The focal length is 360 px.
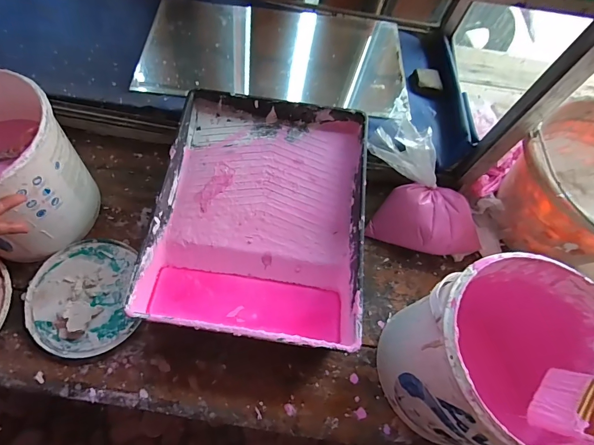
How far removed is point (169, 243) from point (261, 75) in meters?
0.683

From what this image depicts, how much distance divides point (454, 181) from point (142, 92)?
0.529 meters

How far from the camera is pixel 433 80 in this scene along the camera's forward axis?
2.249 ft

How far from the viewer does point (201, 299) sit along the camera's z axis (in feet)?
1.568

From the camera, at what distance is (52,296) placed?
0.448m

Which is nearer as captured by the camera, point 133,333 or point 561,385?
point 561,385

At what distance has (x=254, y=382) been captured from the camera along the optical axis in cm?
45.5

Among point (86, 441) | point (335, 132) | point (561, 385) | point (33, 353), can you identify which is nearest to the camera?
point (561, 385)

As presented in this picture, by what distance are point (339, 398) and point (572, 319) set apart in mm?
269

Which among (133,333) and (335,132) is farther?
(335,132)

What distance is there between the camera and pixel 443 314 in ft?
1.119

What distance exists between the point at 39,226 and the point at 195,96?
0.931ft

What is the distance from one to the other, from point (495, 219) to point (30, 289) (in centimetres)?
68.0

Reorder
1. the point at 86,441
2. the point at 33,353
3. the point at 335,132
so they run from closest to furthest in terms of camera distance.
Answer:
1. the point at 33,353
2. the point at 335,132
3. the point at 86,441

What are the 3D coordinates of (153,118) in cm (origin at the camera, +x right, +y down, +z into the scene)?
(-23.4, -16.9, 56.1)

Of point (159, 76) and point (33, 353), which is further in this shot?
point (159, 76)

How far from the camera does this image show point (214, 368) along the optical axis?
453mm

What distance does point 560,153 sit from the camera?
22.89 inches

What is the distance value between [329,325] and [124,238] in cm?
31.8

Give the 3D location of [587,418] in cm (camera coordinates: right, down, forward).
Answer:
(24.6, 16.8, 33.3)

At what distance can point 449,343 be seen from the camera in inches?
12.82

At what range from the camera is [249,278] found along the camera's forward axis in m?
0.496

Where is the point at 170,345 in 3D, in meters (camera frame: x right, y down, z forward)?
(-0.167, 0.162, 0.455)
